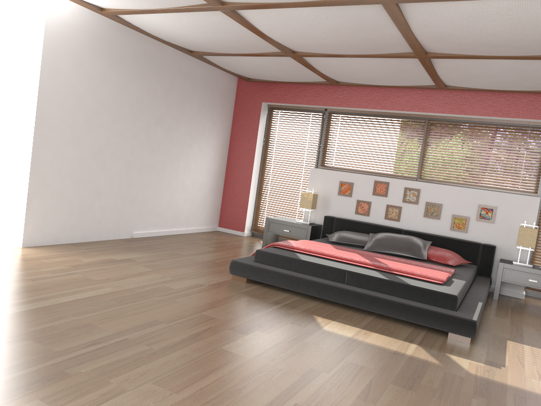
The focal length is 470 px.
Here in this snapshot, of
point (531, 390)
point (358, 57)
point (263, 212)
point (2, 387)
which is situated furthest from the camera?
point (263, 212)

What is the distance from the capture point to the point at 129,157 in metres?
5.64

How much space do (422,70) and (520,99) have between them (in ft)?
4.85

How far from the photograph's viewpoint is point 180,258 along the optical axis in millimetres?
5107

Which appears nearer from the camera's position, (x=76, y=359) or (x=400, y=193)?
(x=76, y=359)

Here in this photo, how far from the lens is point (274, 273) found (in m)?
4.25

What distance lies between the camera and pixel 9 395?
1.95 m

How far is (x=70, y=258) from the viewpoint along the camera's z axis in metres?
4.42

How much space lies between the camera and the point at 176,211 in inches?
260

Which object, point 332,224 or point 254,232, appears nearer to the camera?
point 332,224

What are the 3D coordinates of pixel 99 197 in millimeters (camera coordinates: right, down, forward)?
(-1948, -57, 5340)

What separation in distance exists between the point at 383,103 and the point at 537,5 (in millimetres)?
3347

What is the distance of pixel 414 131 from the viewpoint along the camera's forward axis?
6343 mm

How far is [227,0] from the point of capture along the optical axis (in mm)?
3799

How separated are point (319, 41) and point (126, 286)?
276cm

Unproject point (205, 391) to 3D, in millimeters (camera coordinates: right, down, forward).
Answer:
(-308, 893, 2215)

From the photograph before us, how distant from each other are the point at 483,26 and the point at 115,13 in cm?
327

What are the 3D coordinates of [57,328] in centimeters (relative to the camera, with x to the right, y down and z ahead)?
(-124, 73, 273)

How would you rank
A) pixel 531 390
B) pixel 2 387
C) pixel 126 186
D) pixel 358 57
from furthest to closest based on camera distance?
pixel 126 186, pixel 358 57, pixel 531 390, pixel 2 387

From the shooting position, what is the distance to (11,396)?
6.39 feet

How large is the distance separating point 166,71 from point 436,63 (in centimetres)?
326

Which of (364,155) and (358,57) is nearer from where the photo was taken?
(358,57)

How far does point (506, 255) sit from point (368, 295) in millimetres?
2637
